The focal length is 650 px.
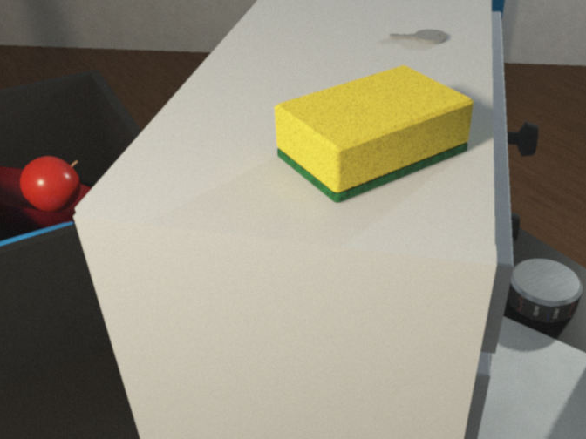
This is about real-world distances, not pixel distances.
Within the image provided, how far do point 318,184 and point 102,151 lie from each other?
77.4cm

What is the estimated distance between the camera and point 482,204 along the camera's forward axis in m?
0.346

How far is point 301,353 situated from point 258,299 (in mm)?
45

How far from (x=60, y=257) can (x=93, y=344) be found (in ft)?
0.433

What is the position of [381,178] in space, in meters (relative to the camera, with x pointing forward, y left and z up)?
(0.361, -0.050, 0.023)

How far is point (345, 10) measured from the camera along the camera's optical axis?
1.985ft

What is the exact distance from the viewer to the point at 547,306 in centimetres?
74.5

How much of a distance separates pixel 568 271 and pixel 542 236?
169.5 centimetres

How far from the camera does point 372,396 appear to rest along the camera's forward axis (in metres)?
0.383

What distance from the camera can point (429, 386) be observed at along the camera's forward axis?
36.6 cm

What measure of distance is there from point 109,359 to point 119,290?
40.5 centimetres

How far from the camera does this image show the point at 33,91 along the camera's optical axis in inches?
37.80

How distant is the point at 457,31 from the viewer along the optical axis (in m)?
0.553

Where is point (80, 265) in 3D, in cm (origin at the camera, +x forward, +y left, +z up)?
(69.0, 22.3, -4.8)

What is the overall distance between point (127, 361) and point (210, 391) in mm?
56

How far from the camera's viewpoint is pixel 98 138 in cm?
104.4

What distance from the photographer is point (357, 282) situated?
33.3 centimetres

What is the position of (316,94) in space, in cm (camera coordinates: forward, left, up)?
(38.3, -1.4, 7.4)
